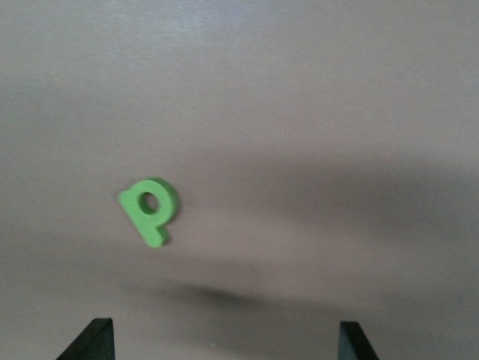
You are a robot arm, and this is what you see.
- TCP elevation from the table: 4 cm
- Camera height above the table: 18 cm
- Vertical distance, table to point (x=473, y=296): 0 cm
